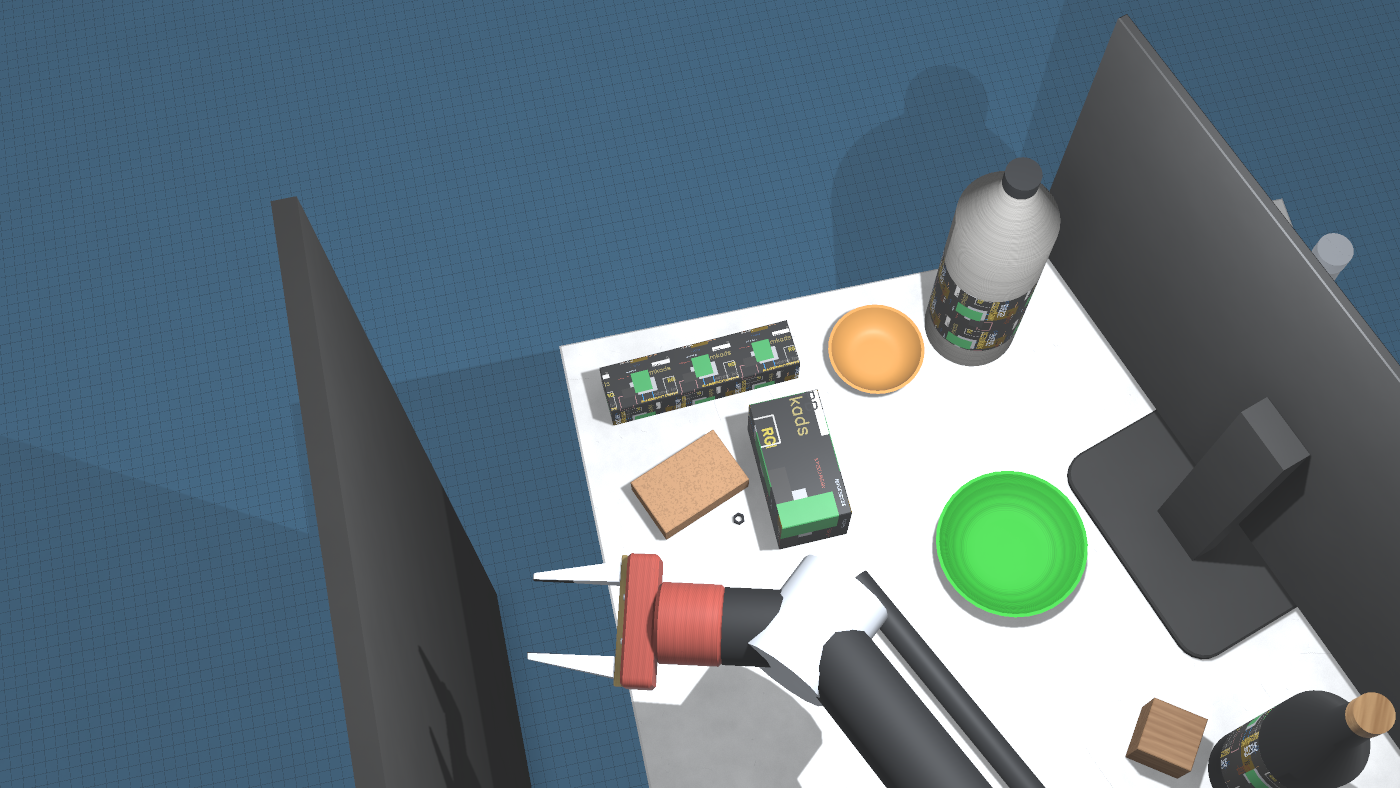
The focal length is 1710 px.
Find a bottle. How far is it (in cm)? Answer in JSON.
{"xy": [1302, 743], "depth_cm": 130.6}
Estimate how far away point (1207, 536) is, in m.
1.507
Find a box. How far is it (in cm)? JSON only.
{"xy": [798, 469], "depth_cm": 153.6}
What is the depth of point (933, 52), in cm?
280.0
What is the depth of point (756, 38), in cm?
281.3
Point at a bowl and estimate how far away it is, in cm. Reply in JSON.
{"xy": [876, 349], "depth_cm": 164.8}
